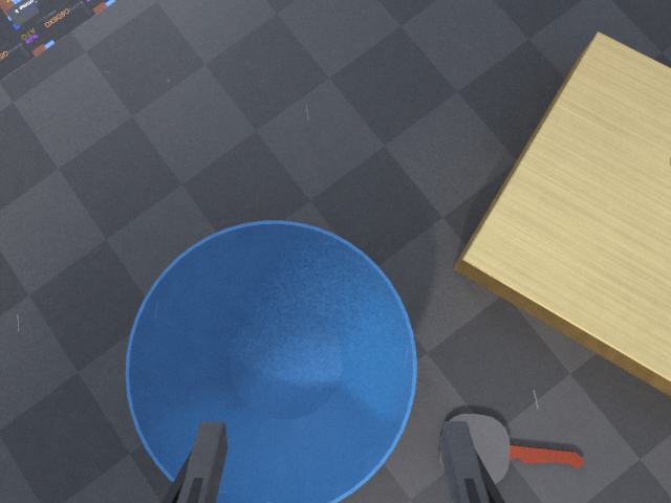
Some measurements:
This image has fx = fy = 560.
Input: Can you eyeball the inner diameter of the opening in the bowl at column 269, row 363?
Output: 3.7 in
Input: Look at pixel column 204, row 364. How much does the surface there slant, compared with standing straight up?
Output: 42°
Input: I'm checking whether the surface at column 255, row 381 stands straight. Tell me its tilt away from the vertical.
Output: 90°
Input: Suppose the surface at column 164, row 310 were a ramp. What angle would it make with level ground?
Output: 65°
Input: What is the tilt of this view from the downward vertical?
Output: 10°
